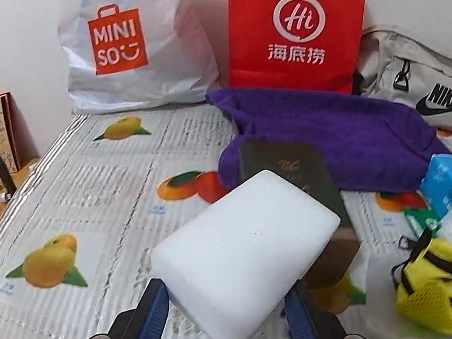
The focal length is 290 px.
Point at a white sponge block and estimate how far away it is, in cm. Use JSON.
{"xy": [227, 266], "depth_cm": 10.6}
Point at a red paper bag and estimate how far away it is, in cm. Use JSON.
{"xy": [295, 6], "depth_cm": 36.8}
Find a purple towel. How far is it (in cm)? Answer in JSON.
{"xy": [376, 145], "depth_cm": 38.8}
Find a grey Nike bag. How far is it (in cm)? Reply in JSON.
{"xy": [405, 70], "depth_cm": 42.3}
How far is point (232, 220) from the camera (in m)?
0.122
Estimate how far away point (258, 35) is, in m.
0.411
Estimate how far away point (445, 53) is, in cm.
40.0
